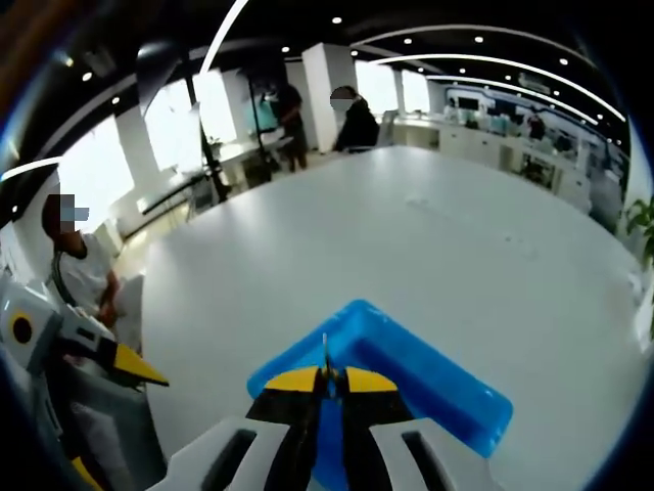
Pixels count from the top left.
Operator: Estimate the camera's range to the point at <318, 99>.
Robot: 281.2 cm
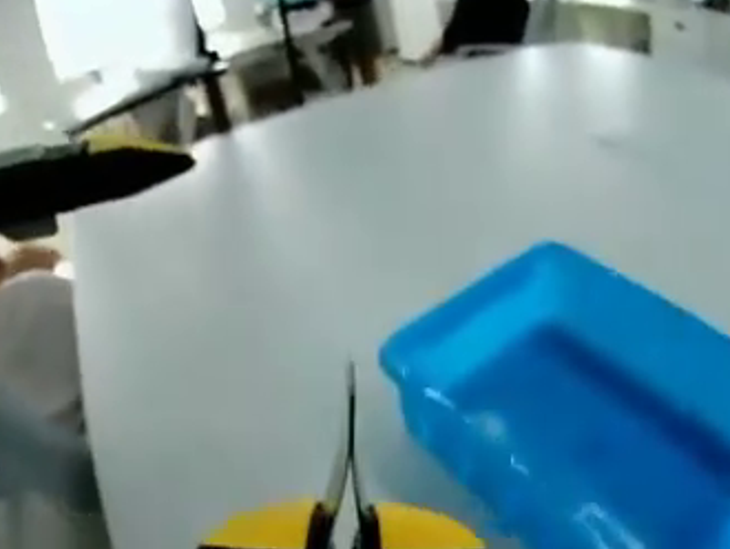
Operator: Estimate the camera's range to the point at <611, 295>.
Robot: 21.7 cm
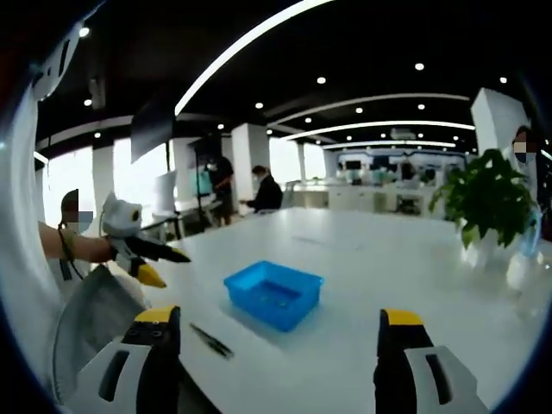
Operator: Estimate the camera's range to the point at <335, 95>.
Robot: 269.3 cm
